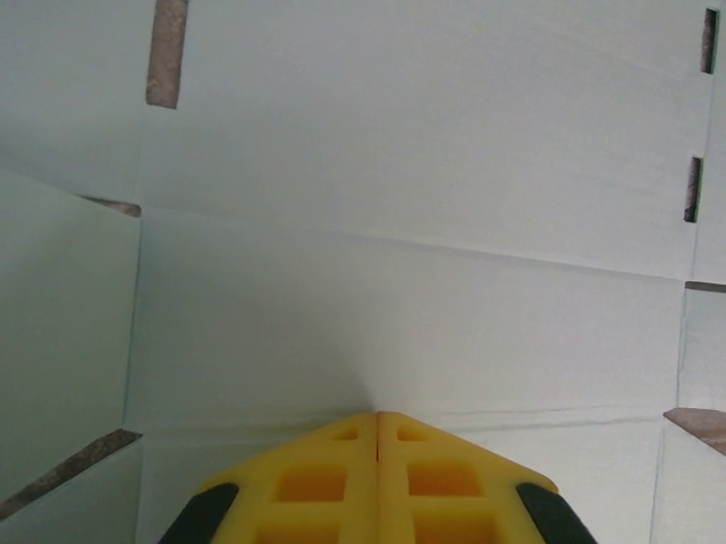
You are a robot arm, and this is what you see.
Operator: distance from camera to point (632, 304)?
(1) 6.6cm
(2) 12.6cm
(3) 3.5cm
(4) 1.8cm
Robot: 2
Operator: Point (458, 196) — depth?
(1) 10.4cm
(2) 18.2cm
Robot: 1
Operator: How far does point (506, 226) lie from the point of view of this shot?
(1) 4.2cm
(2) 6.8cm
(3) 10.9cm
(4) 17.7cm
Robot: 3
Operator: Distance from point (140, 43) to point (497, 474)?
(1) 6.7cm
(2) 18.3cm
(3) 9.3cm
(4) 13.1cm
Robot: 3
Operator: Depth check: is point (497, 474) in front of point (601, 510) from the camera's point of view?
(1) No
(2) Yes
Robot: 2
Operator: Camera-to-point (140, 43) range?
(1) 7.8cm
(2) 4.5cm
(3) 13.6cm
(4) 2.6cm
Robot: 1
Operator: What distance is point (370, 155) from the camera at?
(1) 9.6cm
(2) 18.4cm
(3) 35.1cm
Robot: 1
